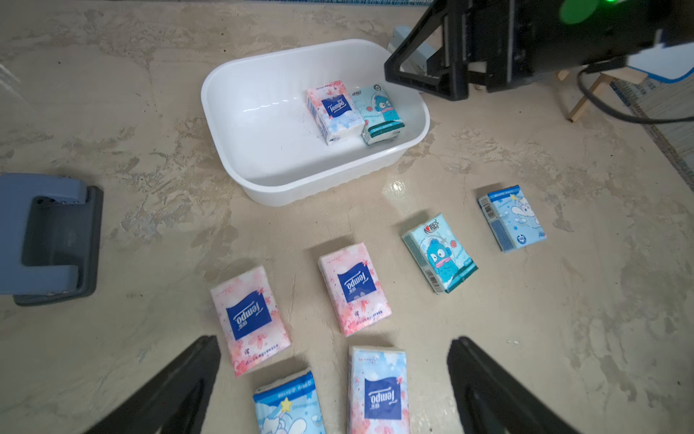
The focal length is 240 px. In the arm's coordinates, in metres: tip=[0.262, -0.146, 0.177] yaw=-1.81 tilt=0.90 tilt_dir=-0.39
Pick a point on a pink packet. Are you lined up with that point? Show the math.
Pink packet: at (254, 329)
Where the gripper would land if lowered straight down: (305, 335)
Error right in the picture ≈ -0.047 m
Error up in the picture ≈ 0.005 m
Picture right, in the arm's axes = (cos(yaw), sin(yaw)) = (cos(-1.81), sin(-1.81)) = (-0.237, -0.972)
Picture up, in the arm's axes = (-sin(yaw), cos(yaw)) = (0.972, -0.237)
Move = error right · picture right + error up · picture up = -0.047 · (-0.237, -0.972) + 0.005 · (0.972, -0.237) = (0.016, 0.044) m
New position = tip + move = (0.262, -0.146) + (0.016, 0.044) = (0.278, -0.102) m
Distance to move = √(0.016² + 0.044²) = 0.047 m
Lined up (within 0.02 m)? 0.047 ≥ 0.02, so no
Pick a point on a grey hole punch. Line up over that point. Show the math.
Grey hole punch: at (49, 207)
Where the gripper would land if lowered straight down: (305, 335)
Error right in the picture ≈ -0.250 m
Error up in the picture ≈ 0.104 m
Picture right, in the arm's axes = (cos(yaw), sin(yaw)) = (cos(-1.81), sin(-1.81)) = (-0.237, -0.972)
Picture up, in the arm's axes = (-sin(yaw), cos(yaw)) = (0.972, -0.237)
Move = error right · picture right + error up · picture up = -0.250 · (-0.237, -0.972) + 0.104 · (0.972, -0.237) = (0.160, 0.218) m
New position = tip + move = (0.262, -0.146) + (0.160, 0.218) = (0.422, 0.072) m
Distance to move = √(0.160² + 0.218²) = 0.270 m
Lined up before moving (within 0.02 m)? 0.270 ≥ 0.02, so no
